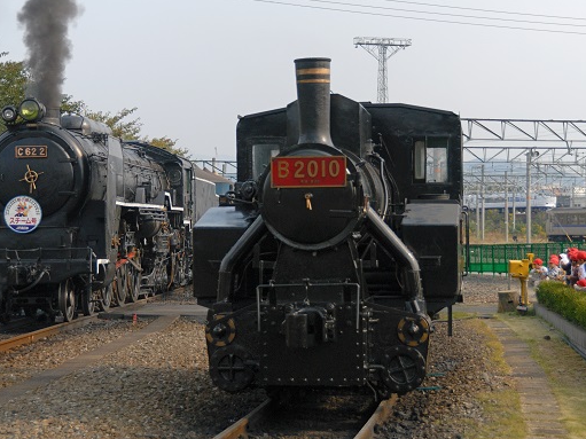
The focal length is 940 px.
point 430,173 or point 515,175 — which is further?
point 515,175

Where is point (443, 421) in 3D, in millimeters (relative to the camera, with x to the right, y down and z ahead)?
(1377, 1850, 8616)

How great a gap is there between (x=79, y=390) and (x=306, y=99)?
4.20m

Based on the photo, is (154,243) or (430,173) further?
(154,243)

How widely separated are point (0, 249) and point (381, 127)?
8.51m

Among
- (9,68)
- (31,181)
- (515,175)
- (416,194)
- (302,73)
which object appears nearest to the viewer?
(302,73)

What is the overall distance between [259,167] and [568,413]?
13.2ft

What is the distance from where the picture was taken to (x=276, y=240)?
341 inches

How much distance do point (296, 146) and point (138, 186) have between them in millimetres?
11483

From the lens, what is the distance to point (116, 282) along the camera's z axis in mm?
18802

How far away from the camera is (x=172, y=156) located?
23001 mm

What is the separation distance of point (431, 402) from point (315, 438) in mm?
1836

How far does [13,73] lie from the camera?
105 feet

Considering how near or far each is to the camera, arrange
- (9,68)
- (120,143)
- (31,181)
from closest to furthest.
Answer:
(31,181)
(120,143)
(9,68)

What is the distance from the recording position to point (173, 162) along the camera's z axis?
75.8 ft

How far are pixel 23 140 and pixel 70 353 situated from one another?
4583 mm

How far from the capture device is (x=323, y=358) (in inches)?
321

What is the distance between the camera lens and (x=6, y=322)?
16739 millimetres

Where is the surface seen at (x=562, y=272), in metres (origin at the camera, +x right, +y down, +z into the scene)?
(6.78, 1.33, 23.57)

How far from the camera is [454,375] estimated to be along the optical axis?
1105 cm

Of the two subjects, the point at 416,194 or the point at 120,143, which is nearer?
the point at 416,194

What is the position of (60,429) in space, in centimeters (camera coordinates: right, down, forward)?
(-202, 182, 816)

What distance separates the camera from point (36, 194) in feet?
52.1
